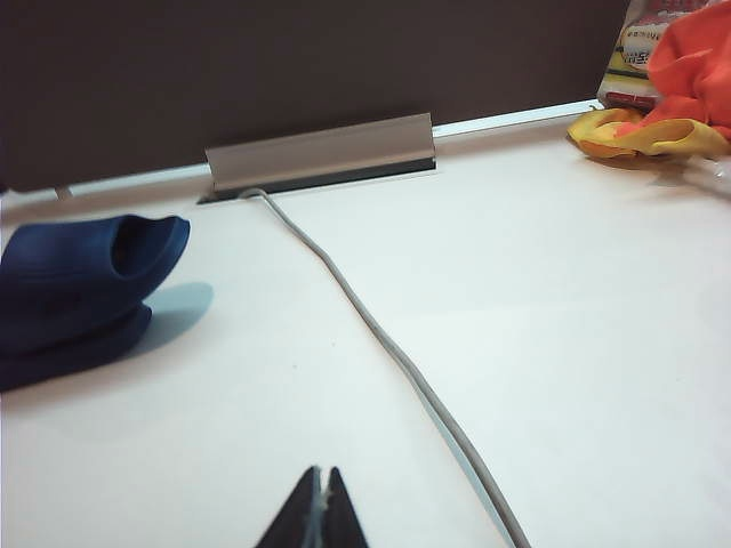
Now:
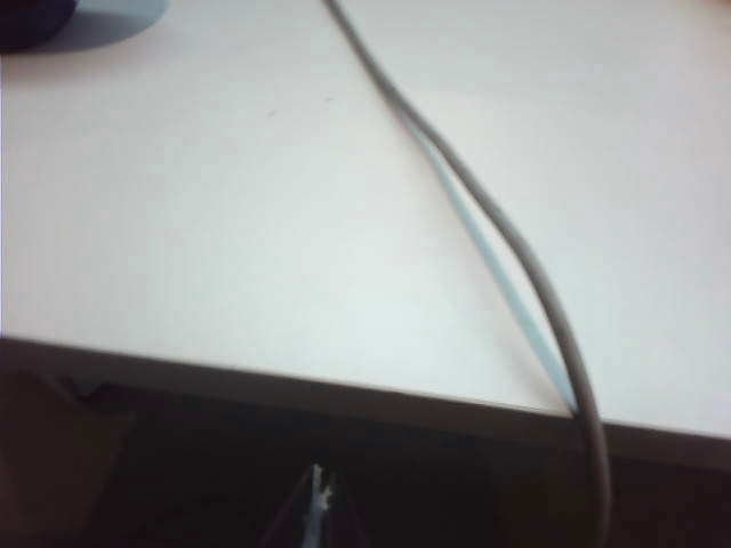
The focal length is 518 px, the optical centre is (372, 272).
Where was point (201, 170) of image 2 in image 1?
[249, 427]
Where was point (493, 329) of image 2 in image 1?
[464, 513]
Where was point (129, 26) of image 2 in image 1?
[190, 318]
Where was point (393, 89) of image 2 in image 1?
[377, 324]
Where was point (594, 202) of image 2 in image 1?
[532, 386]
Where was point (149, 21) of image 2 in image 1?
[202, 309]
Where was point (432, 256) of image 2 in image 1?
[416, 460]
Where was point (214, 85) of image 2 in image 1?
[251, 352]
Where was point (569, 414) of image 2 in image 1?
out of view
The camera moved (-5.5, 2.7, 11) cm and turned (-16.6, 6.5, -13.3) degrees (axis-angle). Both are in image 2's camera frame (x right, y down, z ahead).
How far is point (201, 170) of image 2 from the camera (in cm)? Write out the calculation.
Match in image 1: (249, 427)
Lens distortion: small
With the camera's turn undone = (249, 427) rotated by (16.6, -6.5, 13.3) degrees = (175, 237)
Shift in y = 237 - 170 = 67 px
Pixels from centre = 237 - 272 = -35 px
Depth = (focal length * move down - pixels from centre * move ahead) / shift = (518 * 2.7 - (-35) * 11) / 67 = (1398.6 - (-385)) / 67 = 1783.6 / 67 = 26.6 cm
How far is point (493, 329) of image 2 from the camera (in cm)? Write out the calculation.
Match in image 1: (464, 513)
Lens distortion: small
With the camera's turn undone = (464, 513) rotated by (16.6, -6.5, 13.3) degrees = (363, 354)
Shift in x = 363 - 493 = -130 px
Pixels from centre = 363 - 372 = -9 px
Depth = (focal length * move right - pixels from centre * move ahead) / shift = (518 * (-5.5) - (-9) * 11) / (-130) = (-2849 - (-99)) / (-130) = -2750 / (-130) = 21.2 cm
